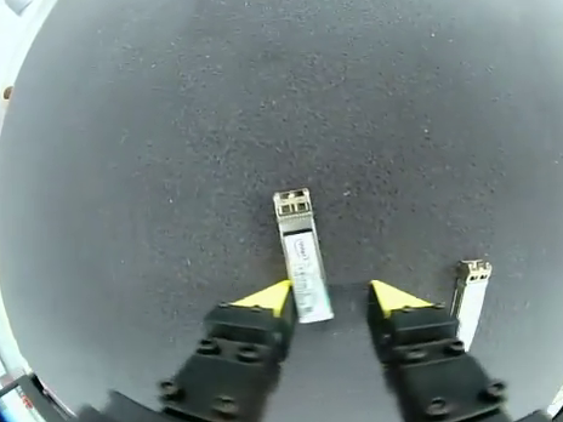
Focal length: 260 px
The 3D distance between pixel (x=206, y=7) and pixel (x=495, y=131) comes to 17.8 centimetres.
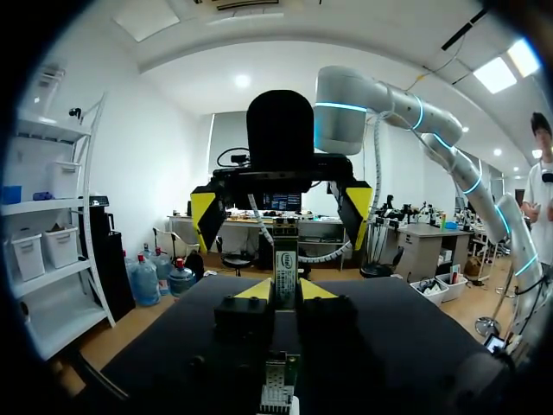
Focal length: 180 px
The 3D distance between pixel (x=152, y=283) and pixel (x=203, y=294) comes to 134.7 centimetres.
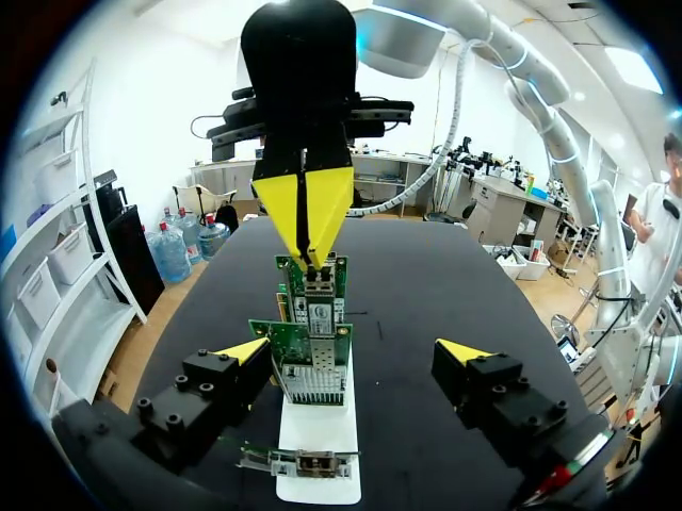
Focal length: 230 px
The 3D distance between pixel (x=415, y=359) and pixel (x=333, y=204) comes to 25.7 centimetres.
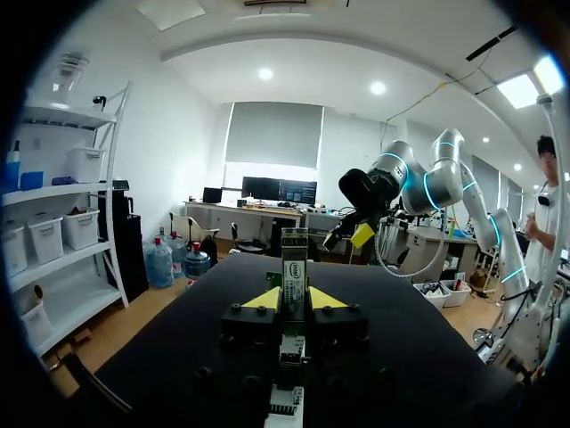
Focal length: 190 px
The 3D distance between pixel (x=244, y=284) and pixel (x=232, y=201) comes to 253.6 centimetres.
